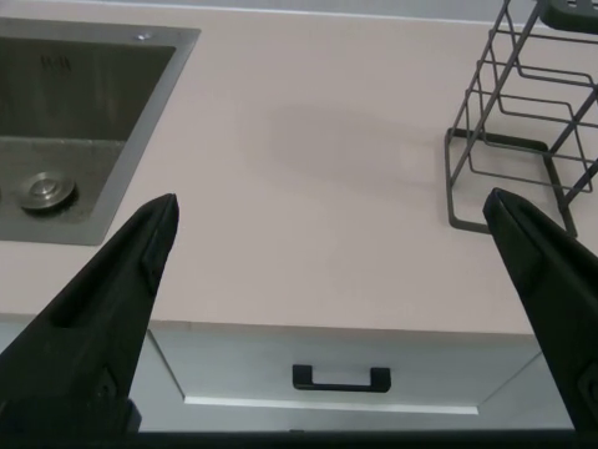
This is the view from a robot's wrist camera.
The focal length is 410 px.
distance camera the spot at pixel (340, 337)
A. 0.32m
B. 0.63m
A.
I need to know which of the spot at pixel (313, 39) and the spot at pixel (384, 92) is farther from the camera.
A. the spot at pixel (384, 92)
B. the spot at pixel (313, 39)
B.
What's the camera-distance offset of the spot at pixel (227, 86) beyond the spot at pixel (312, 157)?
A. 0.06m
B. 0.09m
B.
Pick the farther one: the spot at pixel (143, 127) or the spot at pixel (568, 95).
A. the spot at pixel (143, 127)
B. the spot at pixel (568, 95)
B.
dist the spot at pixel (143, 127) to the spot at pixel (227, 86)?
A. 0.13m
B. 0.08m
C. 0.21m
A.
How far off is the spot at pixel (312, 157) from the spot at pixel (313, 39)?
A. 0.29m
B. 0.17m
A.
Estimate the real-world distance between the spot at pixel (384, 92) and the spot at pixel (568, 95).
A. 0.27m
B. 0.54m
A.
